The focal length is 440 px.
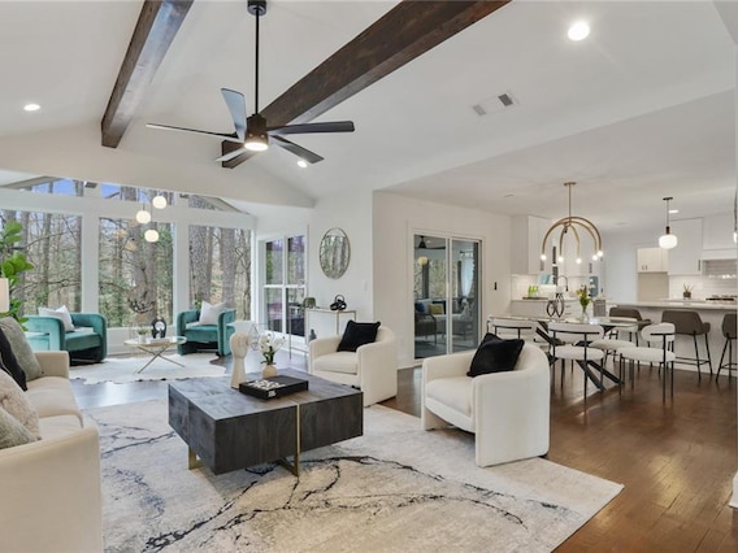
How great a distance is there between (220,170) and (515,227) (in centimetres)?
522

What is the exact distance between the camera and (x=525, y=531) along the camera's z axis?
7.17ft

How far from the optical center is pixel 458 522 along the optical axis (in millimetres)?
2250

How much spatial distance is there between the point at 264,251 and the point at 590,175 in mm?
5928

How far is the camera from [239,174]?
638 centimetres

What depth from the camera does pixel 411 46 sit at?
291 centimetres

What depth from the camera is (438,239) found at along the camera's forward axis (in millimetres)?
6940

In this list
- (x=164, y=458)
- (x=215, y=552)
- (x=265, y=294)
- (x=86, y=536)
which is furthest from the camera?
(x=265, y=294)

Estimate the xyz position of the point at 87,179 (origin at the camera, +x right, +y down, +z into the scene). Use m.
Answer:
(-3.35, -1.15, 5.04)

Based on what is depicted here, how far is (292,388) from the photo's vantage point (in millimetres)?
2992

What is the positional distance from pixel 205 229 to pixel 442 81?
5926 millimetres

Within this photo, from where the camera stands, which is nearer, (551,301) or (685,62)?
(685,62)

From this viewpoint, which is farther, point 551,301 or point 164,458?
point 551,301

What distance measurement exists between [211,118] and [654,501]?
18.5 feet

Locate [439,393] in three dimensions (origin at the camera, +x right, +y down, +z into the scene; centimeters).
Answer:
(54, 91, 340)

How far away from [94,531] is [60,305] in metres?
6.49

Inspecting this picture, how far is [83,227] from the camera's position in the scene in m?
6.98

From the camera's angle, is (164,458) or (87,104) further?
(87,104)

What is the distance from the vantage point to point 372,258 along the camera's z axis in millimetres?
6054

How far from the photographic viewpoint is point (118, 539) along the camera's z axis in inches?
80.6

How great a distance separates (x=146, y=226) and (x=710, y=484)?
26.5 feet

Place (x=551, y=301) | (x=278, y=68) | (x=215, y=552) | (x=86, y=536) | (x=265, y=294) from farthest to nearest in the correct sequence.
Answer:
(x=265, y=294), (x=551, y=301), (x=278, y=68), (x=215, y=552), (x=86, y=536)

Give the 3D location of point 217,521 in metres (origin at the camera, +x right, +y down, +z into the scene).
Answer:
(-0.78, 1.26, 2.21)
